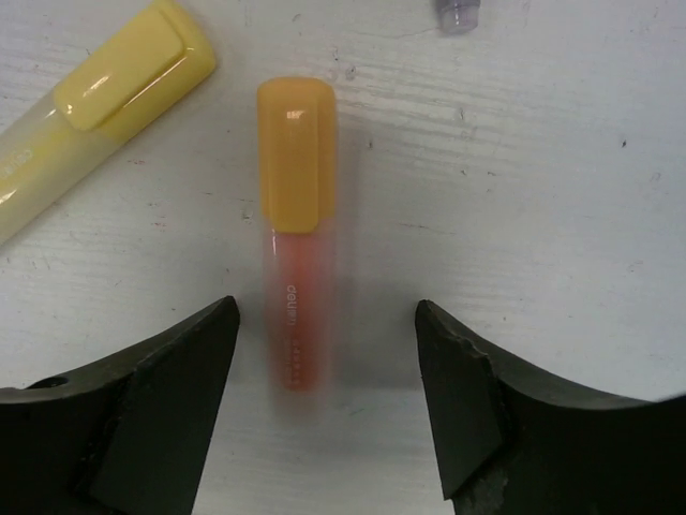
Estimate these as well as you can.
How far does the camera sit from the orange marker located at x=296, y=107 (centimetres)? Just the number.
12.1
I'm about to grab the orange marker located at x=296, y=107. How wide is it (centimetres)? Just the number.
2.1
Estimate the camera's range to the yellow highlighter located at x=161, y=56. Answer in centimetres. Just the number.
11.8
